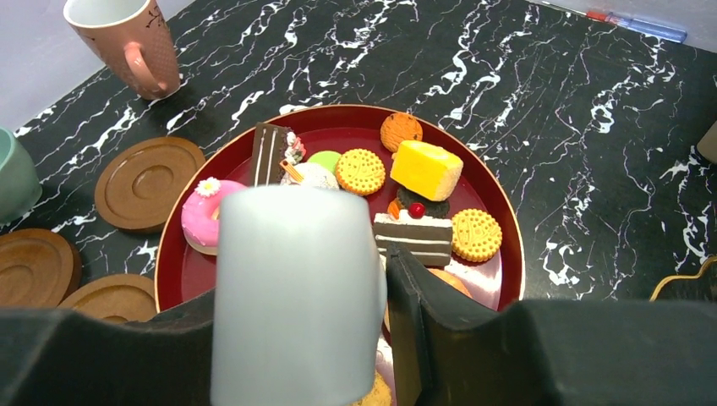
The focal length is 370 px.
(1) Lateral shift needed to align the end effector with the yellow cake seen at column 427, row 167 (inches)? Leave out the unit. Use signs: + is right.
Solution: +2.6
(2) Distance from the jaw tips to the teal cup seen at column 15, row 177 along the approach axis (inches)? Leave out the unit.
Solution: 5.8
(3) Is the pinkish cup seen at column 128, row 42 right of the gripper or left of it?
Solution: left
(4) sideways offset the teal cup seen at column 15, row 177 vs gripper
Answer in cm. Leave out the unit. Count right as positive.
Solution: -29.4
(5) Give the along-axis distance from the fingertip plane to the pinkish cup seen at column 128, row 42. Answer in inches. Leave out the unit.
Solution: 10.6
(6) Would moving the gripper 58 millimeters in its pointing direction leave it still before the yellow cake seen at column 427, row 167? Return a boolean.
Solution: True
